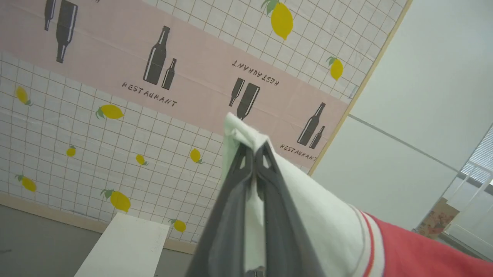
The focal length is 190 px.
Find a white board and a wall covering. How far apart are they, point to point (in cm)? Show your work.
White board: at (123, 250), depth: about 65.5 cm
Wall covering: at (116, 127), depth: about 65.7 cm
Offset in the image plane: about 43.8 cm
Depth offset = 65.7 - 65.5 = 0.2 cm
Straight-line distance = sqrt(offset in the image plane^2 + depth offset^2) = sqrt(43.8^2 + 0.2^2) = 43.8 cm
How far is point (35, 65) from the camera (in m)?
0.56
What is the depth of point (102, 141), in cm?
66.7
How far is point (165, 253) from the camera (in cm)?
84.5
